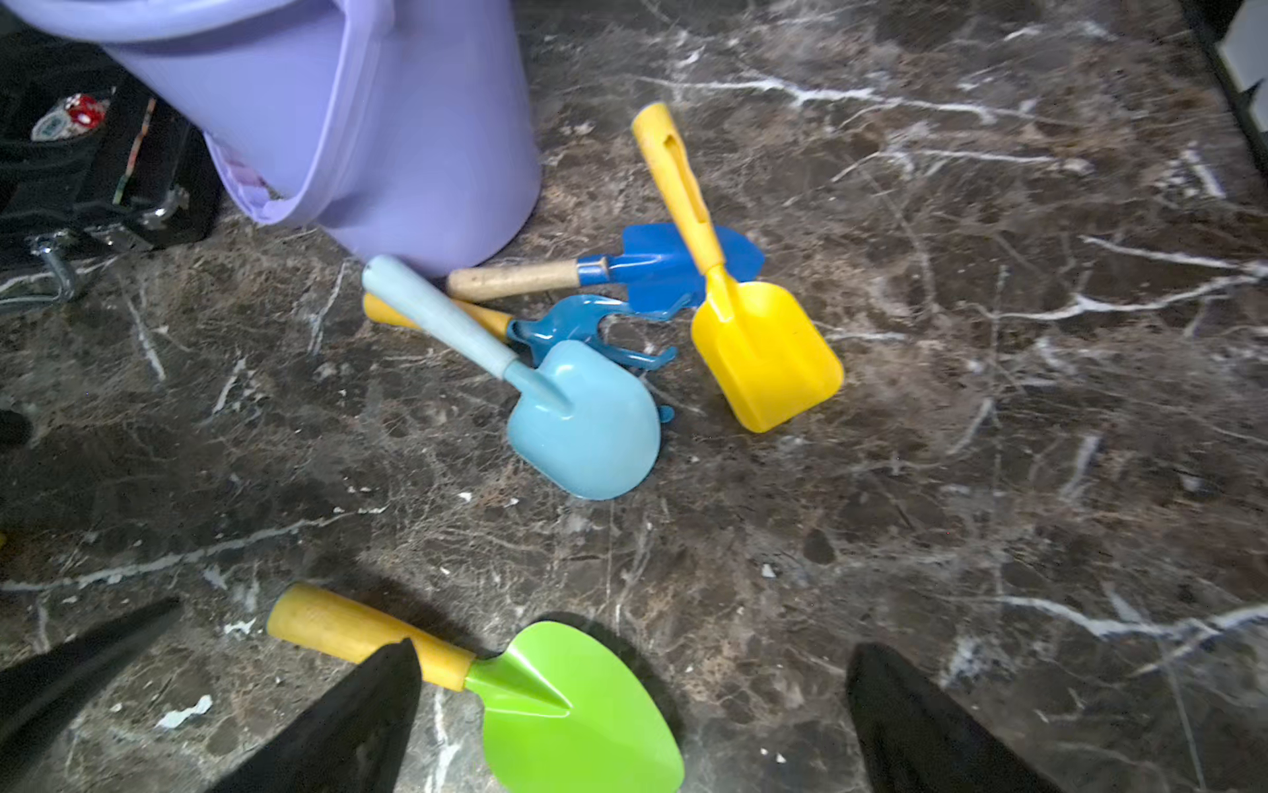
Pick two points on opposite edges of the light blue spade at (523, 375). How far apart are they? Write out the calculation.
True size ≈ 20.1 cm
Endpoints: (371, 259), (648, 470)
Size in the image = √((648 − 371)² + (470 − 259)²) = 348 px
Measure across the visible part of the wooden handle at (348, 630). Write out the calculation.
True size ≈ 10.0 cm
Endpoints: (275, 605), (468, 671)
Size in the image = √((468 − 275)² + (671 − 605)²) = 204 px
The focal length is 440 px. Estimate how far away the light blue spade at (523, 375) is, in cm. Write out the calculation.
Distance = focal length × true size ÷ size in the image = 440 × 20.1 ÷ 348 = 25.4 cm
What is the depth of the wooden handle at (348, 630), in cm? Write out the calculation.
Distance = focal length × true size ÷ size in the image = 440 × 10.0 ÷ 204 = 21.6 cm
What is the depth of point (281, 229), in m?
0.352
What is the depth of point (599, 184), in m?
0.337
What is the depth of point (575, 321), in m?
0.290
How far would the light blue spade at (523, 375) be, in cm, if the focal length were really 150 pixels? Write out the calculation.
Distance = focal length × true size ÷ size in the image = 150 × 20.1 ÷ 348 = 8.7 cm
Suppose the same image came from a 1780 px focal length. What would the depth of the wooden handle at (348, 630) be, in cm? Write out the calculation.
Distance = focal length × true size ÷ size in the image = 1780 × 10.0 ÷ 204 = 87.3 cm
